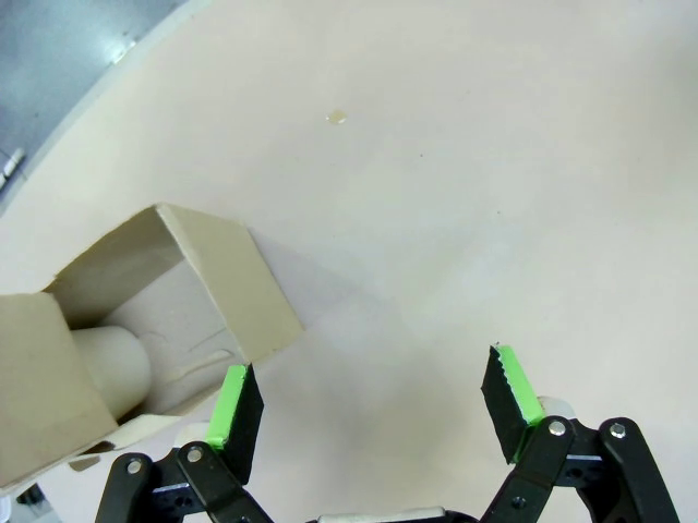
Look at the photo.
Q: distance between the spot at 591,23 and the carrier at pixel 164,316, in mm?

approx. 395 mm

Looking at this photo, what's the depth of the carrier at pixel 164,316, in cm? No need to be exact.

approx. 26 cm

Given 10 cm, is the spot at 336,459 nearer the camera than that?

no

